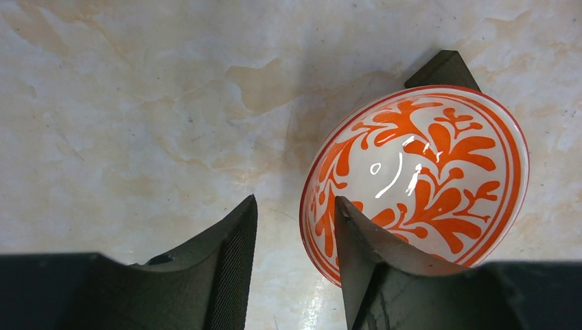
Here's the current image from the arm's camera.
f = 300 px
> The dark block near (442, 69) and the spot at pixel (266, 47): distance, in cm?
9.7 cm.
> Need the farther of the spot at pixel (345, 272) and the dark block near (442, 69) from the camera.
The dark block near (442, 69).
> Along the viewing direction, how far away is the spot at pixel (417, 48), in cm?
17.1 cm.
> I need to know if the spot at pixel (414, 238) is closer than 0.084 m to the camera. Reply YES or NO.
NO.
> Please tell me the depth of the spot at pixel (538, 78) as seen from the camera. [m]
0.188 m.
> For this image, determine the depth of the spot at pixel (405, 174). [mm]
182 mm.
